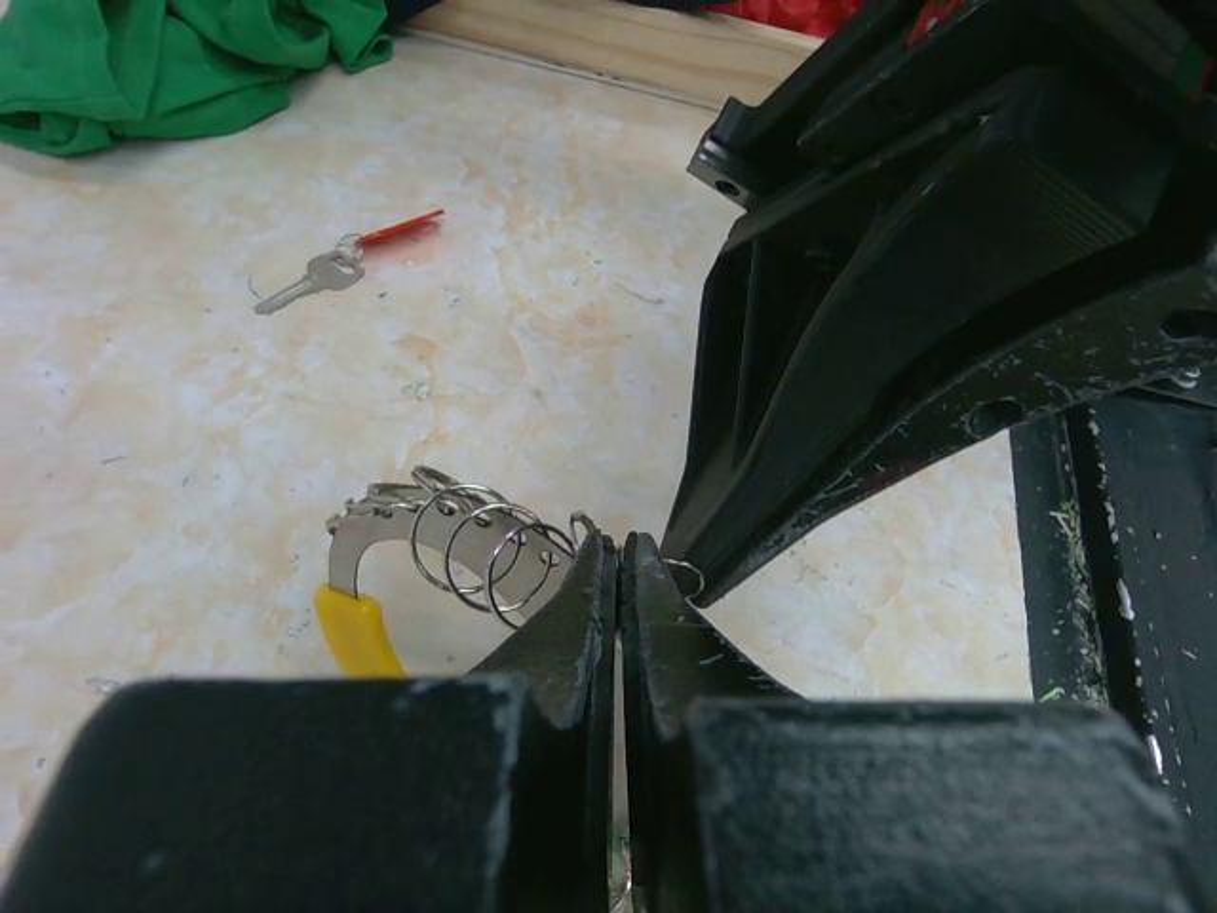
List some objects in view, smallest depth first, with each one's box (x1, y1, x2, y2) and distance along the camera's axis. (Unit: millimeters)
- green cloth: [0, 0, 392, 156]; 339 mm
- silver key: [255, 249, 363, 316]; 353 mm

